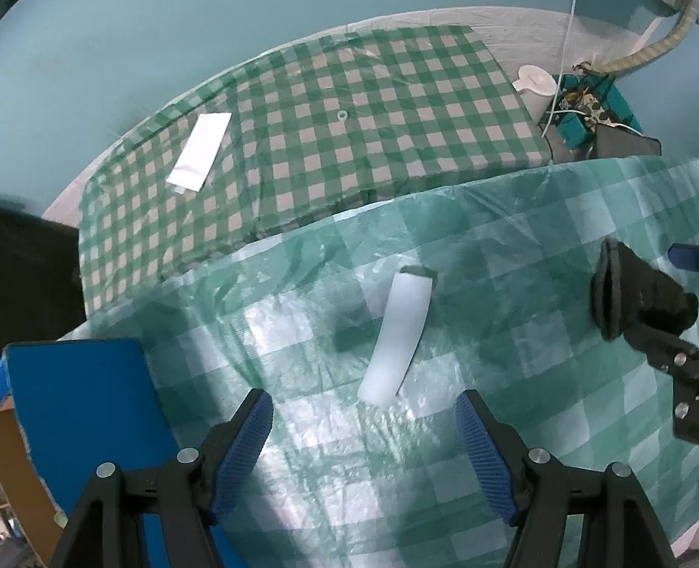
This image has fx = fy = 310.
- How far from the camera would you say the white foam roll located at (399,337) is?
- roughly 151 mm
- Which of the surface at (217,137) and the surface at (357,329) is the camera farther from?
- the surface at (217,137)
- How far does the camera sit from the surface at (319,467)?
- roughly 160 mm
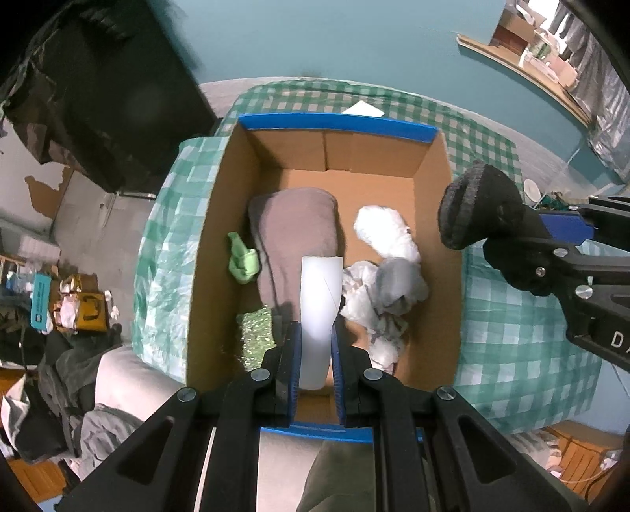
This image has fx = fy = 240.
- How far from the camera would you say the white roll located at (320,307) is?
- roughly 117 mm
- Which of the box located at (205,244) and the surface at (167,388) is the camera farther from?
- the surface at (167,388)
- How far does the camera sit from the surface at (363,153)?
- roughly 273 mm
